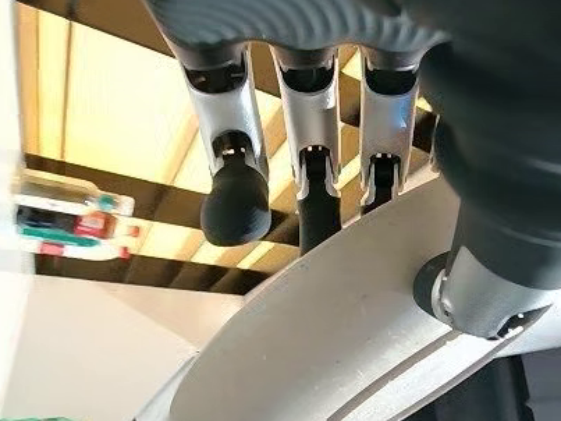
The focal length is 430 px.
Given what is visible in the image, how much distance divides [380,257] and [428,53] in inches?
2.64

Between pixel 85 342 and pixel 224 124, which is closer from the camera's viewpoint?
pixel 224 124

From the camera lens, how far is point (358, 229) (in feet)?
0.413

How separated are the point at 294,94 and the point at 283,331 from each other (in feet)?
0.258

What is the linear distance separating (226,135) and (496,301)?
0.315 feet

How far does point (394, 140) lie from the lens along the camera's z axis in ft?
0.519

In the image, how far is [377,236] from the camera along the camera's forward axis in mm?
123

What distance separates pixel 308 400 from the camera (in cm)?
13.6

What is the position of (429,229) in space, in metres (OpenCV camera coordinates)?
(0.041, 0.005, 0.117)

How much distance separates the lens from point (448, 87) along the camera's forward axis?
6.1 cm

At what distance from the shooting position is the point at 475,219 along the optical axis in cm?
7.1

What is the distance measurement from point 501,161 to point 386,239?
6.4 cm

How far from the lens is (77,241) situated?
85.9 cm

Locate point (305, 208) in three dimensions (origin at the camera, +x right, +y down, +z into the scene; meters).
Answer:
(0.011, -0.001, 0.178)

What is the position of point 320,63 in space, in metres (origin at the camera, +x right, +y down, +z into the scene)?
(0.013, -0.044, 0.138)

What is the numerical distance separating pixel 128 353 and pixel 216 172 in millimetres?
1020

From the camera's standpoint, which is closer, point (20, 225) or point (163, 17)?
point (163, 17)

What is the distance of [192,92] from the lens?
0.138 metres

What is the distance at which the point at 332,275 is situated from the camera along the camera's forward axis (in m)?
0.126

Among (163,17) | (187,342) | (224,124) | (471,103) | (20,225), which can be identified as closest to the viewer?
(471,103)

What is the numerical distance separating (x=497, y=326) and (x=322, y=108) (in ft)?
0.311

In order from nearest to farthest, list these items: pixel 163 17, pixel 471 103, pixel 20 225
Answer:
pixel 471 103, pixel 163 17, pixel 20 225

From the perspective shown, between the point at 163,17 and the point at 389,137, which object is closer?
the point at 163,17
